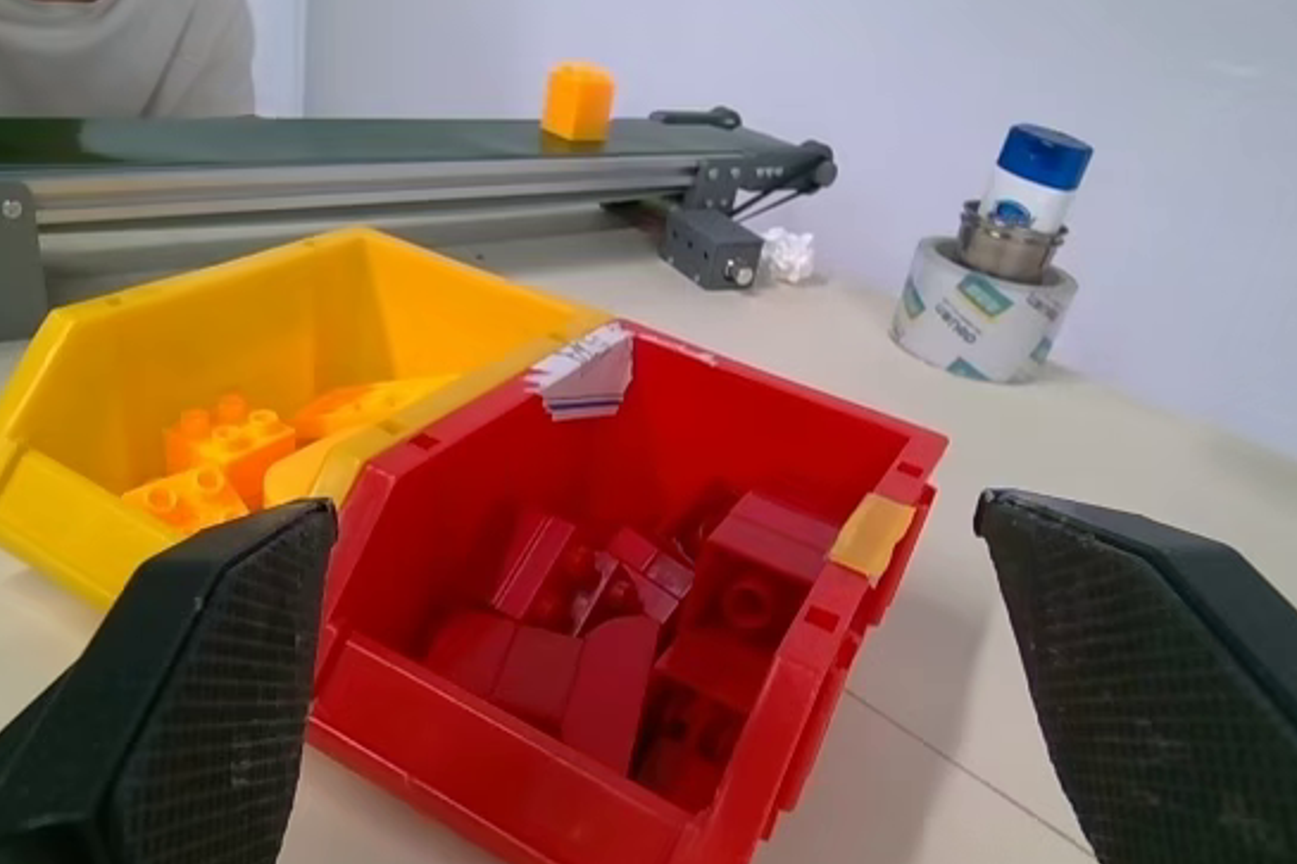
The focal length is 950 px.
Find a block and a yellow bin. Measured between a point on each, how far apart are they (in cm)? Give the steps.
Block: at (577, 108), depth ≈ 61.5 cm
Yellow bin: at (282, 327), depth ≈ 33.2 cm
Gap across the image ≈ 21.5 cm
Depth gap = 61.5 − 33.2 = 28.3 cm
Straight-line distance = √(gap across the image² + depth gap²) = √(21.5² + 28.3²) = 35.5 cm
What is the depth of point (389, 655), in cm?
21.0
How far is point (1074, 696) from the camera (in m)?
0.085
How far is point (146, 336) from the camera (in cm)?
27.8
